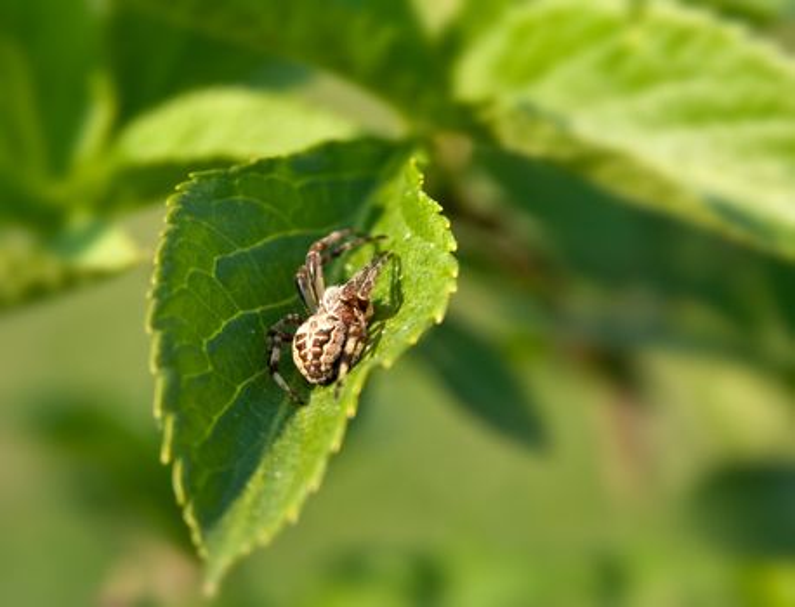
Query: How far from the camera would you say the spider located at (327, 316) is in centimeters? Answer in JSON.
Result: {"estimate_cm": 20.3}
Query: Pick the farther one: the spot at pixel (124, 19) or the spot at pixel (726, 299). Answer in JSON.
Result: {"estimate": "spot at pixel (726, 299)"}
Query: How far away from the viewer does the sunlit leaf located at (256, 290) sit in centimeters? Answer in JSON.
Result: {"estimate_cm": 17.9}
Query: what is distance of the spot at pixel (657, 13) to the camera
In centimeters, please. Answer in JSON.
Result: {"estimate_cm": 19.4}
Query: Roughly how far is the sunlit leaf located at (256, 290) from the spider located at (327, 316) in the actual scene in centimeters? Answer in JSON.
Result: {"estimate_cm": 2.5}
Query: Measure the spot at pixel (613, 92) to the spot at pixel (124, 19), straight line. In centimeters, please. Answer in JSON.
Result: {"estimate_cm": 5.5}
